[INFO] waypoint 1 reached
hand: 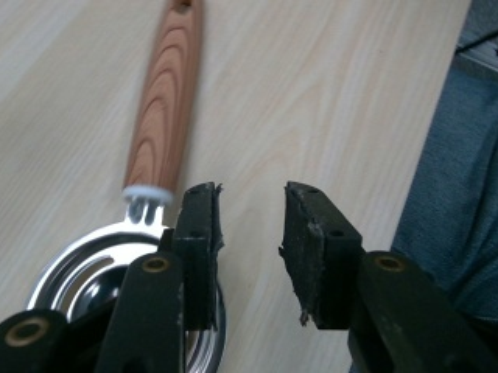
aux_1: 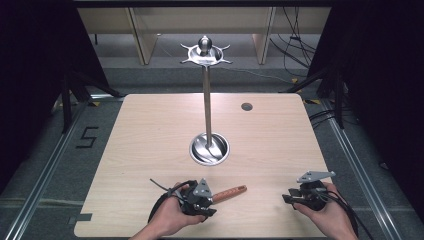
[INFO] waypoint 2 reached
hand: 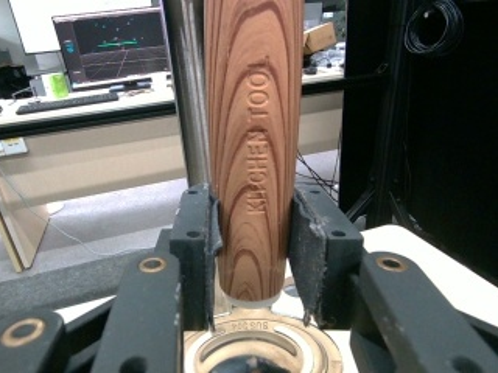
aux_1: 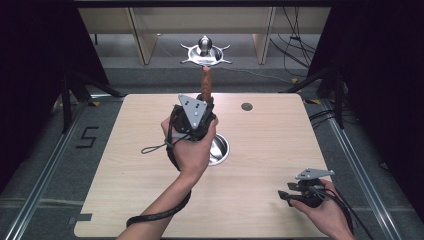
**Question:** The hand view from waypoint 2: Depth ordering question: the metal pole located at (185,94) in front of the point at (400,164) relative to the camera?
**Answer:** Yes

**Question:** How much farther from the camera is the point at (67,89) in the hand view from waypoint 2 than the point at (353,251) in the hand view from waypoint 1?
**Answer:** 1.563 m

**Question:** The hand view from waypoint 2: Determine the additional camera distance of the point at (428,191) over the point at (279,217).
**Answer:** 1.328 m

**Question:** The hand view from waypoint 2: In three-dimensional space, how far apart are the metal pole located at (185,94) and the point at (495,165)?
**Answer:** 1.290 m

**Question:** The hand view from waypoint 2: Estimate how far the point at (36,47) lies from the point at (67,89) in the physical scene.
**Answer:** 2.369 m

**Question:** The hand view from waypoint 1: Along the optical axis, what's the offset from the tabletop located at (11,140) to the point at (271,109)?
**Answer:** 0.038 m

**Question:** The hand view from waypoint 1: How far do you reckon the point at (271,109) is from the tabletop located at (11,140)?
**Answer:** 0.129 m

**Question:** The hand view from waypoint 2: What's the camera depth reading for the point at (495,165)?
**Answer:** 1.139 m

